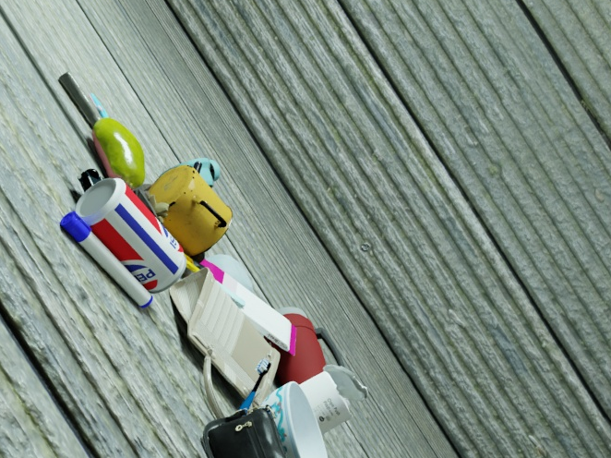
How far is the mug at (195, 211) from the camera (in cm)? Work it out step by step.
Edges: (164, 172), (217, 242)
Actual size across the line of sight ~ 12.5 cm
Size in pixels = sqrt((217 - 164)**2 + (242 - 172)**2) = 88 px
Focal length ~ 850 px
Distance = focal length * actual size / size in pixels = 850 * 12.5 / 88 = 120.7 cm
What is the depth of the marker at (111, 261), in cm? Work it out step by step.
Edges: (64, 215), (150, 304)
Actual size across the line of sight ~ 13.5 cm
Size in pixels = sqrt((150 - 64)**2 + (304 - 215)**2) = 124 px
Distance = focal length * actual size / size in pixels = 850 * 13.5 / 124 = 92.5 cm
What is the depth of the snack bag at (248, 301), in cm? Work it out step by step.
Edges: (200, 263), (296, 339)
Actual size across the line of sight ~ 18.6 cm
Size in pixels = sqrt((296 - 200)**2 + (339 - 263)**2) = 122 px
Distance = focal length * actual size / size in pixels = 850 * 18.6 / 122 = 129.6 cm
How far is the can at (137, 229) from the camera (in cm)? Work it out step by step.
Edges: (89, 186), (177, 281)
Actual size across the line of sight ~ 14.7 cm
Size in pixels = sqrt((177 - 89)**2 + (281 - 186)**2) = 129 px
Distance = focal length * actual size / size in pixels = 850 * 14.7 / 129 = 96.9 cm
